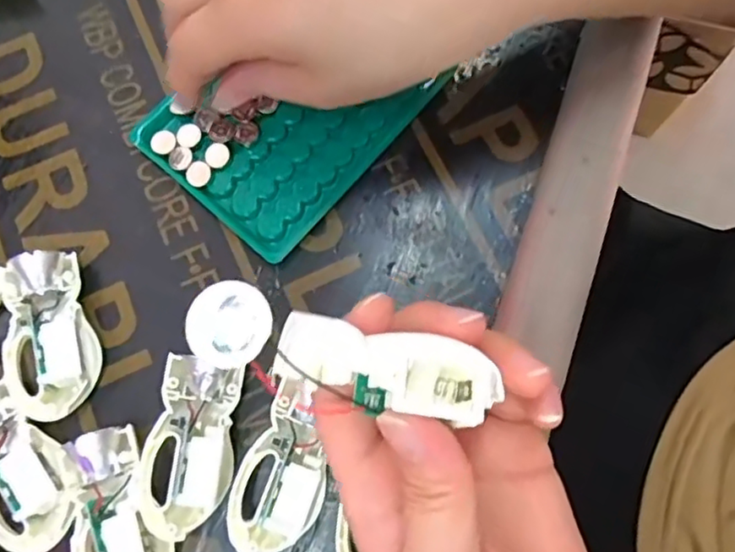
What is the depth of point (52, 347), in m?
0.245
